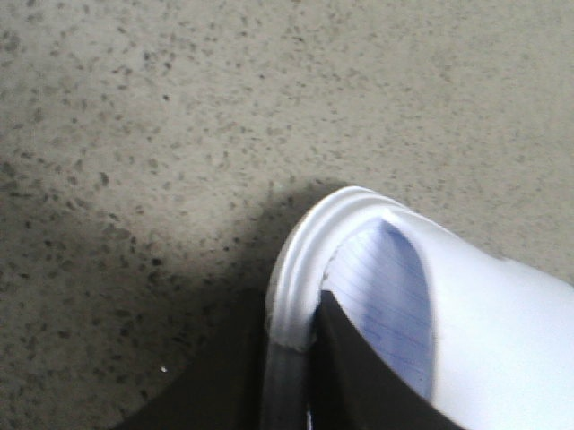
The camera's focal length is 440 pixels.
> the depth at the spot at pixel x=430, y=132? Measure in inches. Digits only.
8.0
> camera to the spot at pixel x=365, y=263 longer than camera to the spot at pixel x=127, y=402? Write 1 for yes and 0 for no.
1
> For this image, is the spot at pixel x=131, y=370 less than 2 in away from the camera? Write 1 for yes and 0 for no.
0
